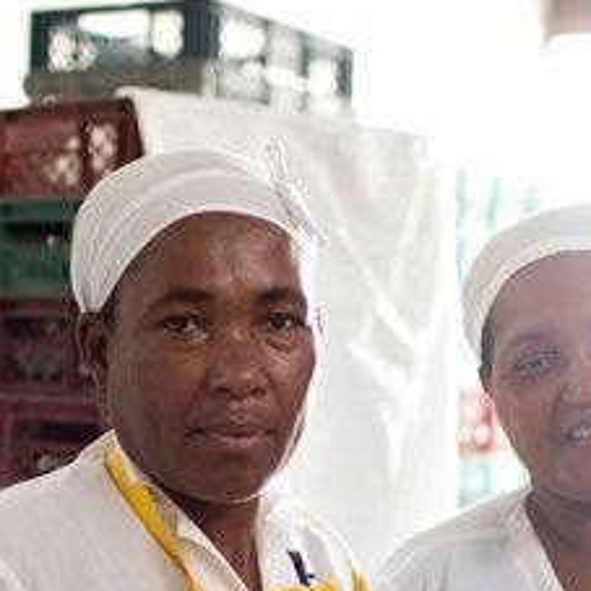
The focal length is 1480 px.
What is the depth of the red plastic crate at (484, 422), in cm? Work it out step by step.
Opposite edges: (480, 388), (480, 455)
Real size ≈ 18.3 cm
Size in the image = 455 − 388 = 67 px
Distance = focal length × real size / size in the image = 1480 × 18.3 / 67 = 404.2 cm
